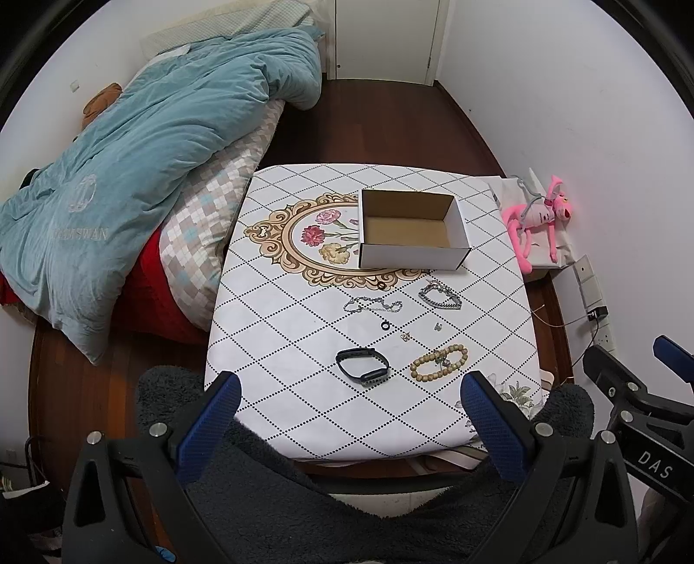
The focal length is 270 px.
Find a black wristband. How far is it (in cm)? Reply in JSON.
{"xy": [352, 353], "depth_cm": 37.8}
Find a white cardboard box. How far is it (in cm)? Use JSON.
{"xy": [406, 230], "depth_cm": 48.0}
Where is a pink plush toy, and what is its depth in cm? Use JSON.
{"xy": [555, 208], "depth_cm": 71.1}
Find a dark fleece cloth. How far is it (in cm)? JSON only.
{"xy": [263, 509], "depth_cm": 22.6}
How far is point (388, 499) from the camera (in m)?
0.309
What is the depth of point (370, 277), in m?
0.440
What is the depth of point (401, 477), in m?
0.356
